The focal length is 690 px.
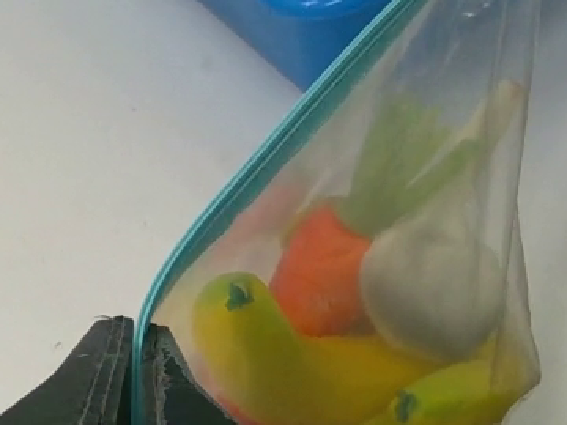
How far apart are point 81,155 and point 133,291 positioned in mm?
141

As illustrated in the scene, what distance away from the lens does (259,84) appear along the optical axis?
554mm

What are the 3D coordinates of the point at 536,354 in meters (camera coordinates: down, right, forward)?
(0.078, 0.134, 0.395)

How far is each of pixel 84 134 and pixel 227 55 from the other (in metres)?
0.14

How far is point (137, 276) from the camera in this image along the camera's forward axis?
46.6 centimetres

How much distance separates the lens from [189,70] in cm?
57.3

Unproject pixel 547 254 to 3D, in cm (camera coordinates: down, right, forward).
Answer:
(2.6, 15.5, 44.2)

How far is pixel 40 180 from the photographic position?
0.53 metres

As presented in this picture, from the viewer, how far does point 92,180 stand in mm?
520

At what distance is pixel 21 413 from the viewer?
0.09 meters

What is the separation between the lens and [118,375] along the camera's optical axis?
11.1cm

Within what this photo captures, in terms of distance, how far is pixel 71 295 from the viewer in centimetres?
46.2

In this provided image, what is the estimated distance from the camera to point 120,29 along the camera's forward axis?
0.62m

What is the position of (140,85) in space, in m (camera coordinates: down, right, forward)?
(-0.107, -0.121, 0.571)
